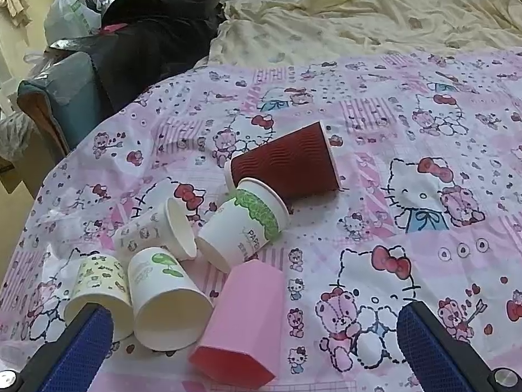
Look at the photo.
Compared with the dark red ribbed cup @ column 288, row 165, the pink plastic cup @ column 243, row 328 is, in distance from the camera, closer.
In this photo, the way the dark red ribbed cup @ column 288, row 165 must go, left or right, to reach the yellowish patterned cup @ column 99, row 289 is left.
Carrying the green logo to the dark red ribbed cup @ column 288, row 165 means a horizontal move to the right in the frame.
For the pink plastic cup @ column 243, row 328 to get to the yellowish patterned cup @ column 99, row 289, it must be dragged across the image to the left.
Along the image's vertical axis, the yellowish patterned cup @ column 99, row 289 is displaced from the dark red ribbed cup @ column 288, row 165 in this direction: down.
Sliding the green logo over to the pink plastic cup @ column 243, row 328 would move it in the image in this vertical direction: down.
